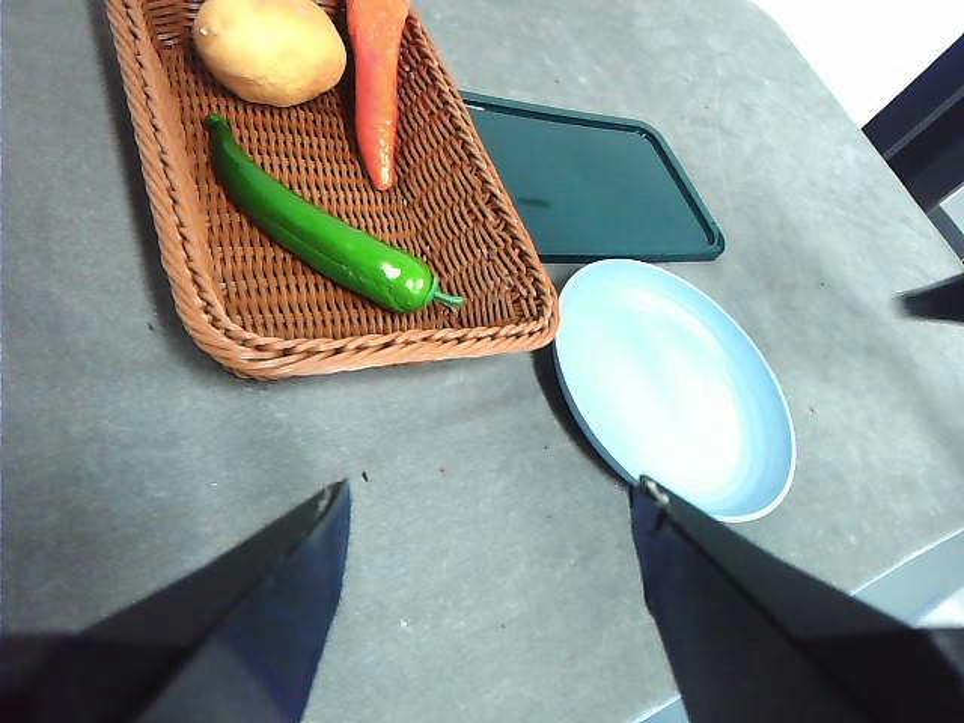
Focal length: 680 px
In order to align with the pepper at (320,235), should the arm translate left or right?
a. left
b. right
a.
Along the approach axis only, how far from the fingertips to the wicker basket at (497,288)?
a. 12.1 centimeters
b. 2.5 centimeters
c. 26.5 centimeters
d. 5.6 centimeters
c.
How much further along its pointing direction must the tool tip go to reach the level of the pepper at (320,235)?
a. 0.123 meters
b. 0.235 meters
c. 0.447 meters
b.
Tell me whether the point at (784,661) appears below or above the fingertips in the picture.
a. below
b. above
a.
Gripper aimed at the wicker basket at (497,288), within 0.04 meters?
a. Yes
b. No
a.
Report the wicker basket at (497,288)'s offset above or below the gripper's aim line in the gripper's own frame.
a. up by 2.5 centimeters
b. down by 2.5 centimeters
b.
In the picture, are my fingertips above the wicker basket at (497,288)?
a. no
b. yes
a.
